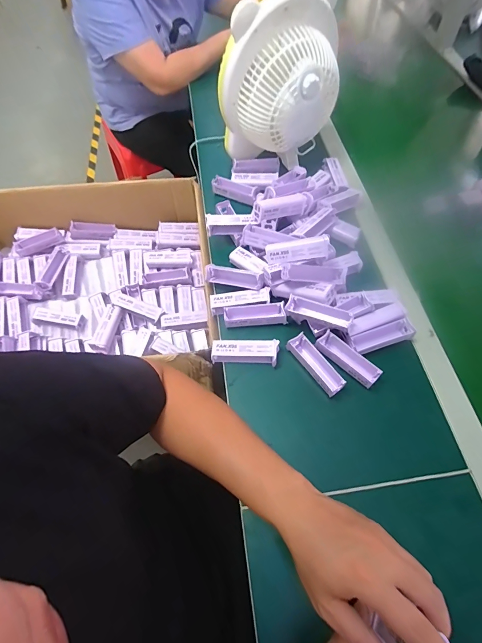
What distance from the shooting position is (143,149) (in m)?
1.21

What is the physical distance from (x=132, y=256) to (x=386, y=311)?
557 mm

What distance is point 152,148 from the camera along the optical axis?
3.934ft

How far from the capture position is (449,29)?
972 mm

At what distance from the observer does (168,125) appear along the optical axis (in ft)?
3.79

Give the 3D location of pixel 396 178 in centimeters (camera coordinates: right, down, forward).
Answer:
(62.0, -57.2, 134.1)

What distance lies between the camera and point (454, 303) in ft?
4.48

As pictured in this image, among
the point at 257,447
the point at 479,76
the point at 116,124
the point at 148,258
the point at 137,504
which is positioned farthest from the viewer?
the point at 116,124

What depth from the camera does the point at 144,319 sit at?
70.4 centimetres

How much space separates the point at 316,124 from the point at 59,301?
0.66 metres

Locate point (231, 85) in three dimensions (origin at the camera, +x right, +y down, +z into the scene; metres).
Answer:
(-0.018, -0.424, 0.603)

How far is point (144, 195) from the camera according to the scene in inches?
29.18

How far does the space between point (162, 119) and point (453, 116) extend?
3.240 ft

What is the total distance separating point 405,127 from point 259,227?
1.06 m

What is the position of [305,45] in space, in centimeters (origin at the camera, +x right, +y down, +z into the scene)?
(11.0, -46.9, 57.0)

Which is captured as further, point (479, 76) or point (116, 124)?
point (116, 124)

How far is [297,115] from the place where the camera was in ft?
2.02

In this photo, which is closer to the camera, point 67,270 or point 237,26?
point 237,26

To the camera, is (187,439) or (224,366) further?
(224,366)

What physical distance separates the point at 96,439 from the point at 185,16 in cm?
120.2

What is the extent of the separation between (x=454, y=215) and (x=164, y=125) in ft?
3.73

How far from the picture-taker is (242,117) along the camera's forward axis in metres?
0.64

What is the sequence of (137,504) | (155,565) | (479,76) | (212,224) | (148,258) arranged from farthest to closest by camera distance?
1. (479,76)
2. (148,258)
3. (212,224)
4. (137,504)
5. (155,565)
